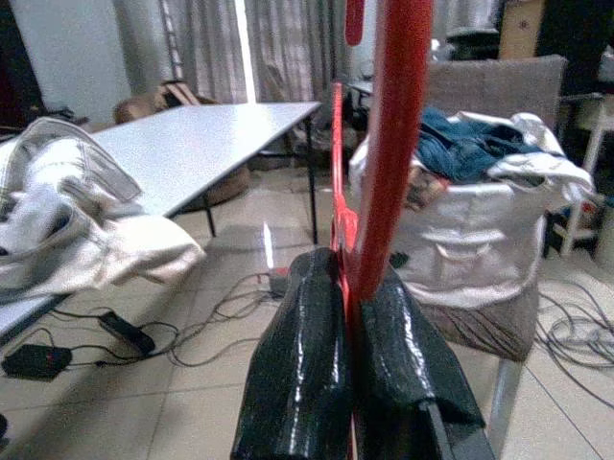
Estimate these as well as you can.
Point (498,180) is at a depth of 67.4 cm.
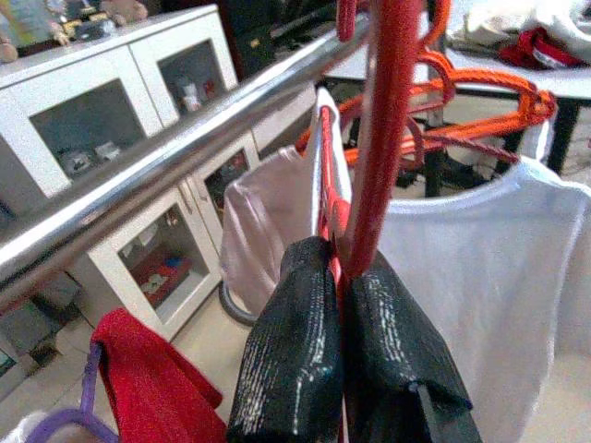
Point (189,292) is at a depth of 114.4 cm.
